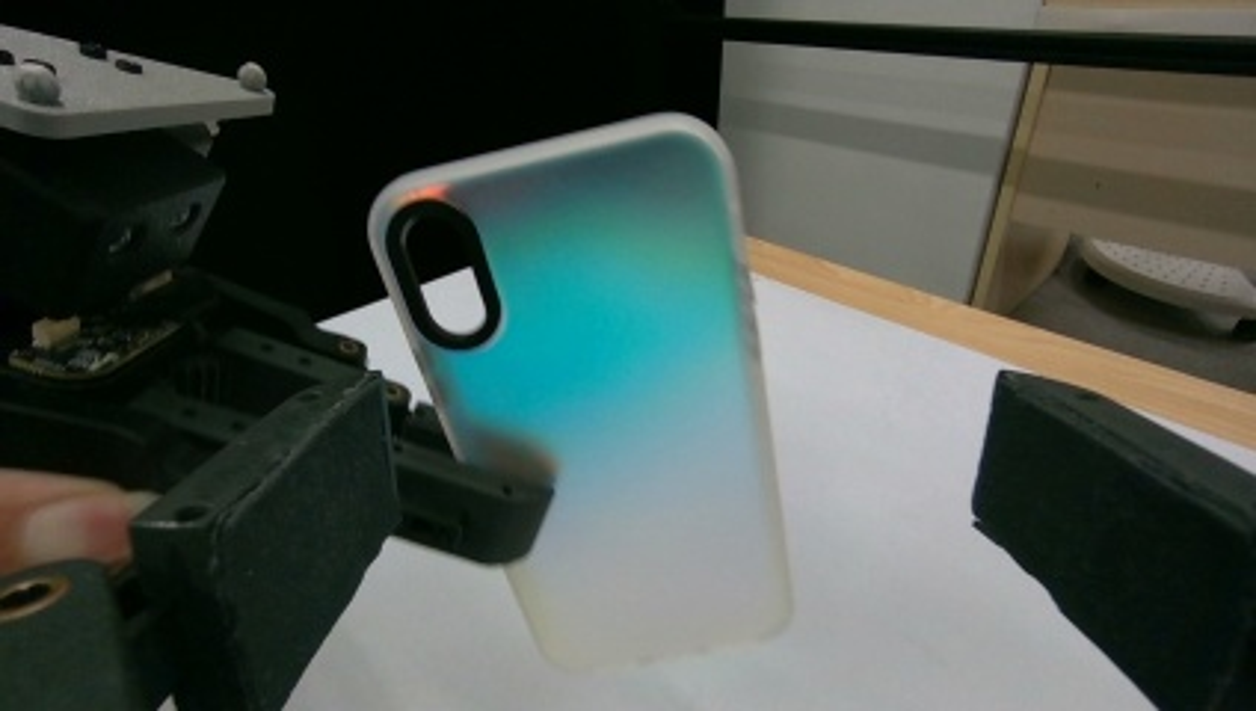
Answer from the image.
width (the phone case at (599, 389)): 7.2 cm
